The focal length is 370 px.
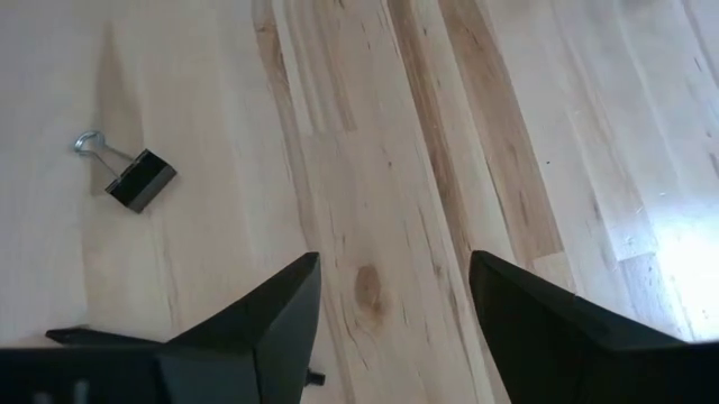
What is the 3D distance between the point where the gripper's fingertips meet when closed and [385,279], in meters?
0.13

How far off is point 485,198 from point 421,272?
0.07 m

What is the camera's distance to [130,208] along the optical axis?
20.2 cm

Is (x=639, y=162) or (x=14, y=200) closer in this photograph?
(x=14, y=200)

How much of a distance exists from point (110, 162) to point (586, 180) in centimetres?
33.4

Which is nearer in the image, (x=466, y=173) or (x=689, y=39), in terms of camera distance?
(x=466, y=173)

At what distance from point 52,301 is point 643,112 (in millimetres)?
448

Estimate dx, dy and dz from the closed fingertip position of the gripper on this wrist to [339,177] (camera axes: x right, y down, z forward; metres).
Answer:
(-0.028, -0.034, 0.134)

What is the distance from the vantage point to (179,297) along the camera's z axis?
20.6 cm

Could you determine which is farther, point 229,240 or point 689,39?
point 689,39

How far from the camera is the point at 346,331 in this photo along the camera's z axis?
0.22 metres

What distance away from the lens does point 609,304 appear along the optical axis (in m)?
0.27

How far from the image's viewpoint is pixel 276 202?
0.23m

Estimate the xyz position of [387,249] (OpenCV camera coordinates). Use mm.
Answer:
(14, 32, 240)

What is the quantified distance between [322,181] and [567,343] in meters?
0.19

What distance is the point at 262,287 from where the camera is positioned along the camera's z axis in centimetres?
8.0

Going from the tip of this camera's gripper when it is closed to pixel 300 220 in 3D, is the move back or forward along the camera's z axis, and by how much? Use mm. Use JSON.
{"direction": "forward", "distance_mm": 122}

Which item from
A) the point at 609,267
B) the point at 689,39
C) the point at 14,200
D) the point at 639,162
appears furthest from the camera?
the point at 689,39

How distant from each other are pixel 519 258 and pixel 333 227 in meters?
0.14

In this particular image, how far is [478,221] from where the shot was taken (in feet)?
0.85

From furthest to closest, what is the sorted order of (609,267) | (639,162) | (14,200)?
(639,162)
(609,267)
(14,200)

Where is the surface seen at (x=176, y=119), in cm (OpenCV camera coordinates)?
(-11.8, -5.1, 22.6)

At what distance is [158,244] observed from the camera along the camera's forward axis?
210mm

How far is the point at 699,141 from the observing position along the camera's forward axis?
32.5 cm

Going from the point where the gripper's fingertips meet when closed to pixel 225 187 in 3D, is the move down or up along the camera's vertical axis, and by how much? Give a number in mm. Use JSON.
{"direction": "up", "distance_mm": 27}

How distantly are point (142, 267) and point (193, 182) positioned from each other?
0.184ft

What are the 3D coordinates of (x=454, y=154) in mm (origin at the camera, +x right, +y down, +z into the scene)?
(65, -34, 266)
